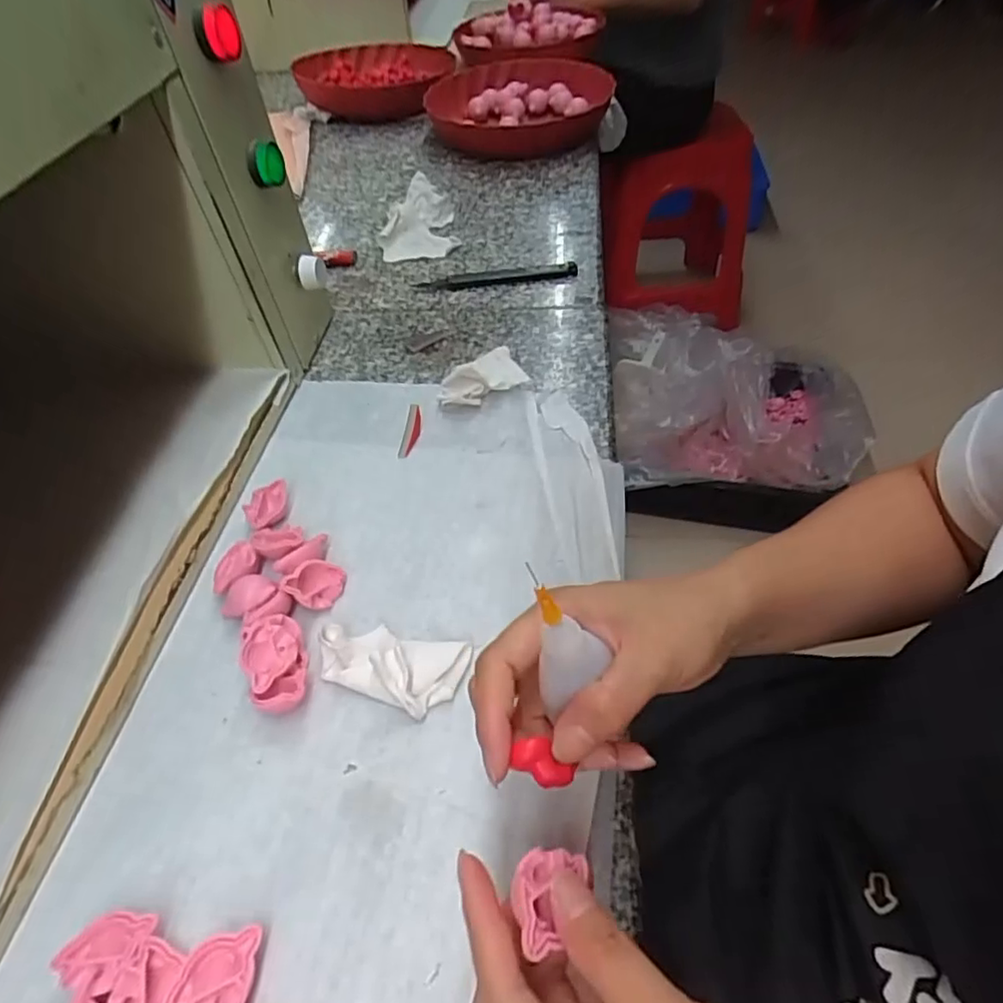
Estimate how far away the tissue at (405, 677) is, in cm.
32.0
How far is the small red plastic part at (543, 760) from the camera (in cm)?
21.4
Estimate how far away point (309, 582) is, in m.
0.34
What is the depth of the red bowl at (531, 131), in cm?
79.3
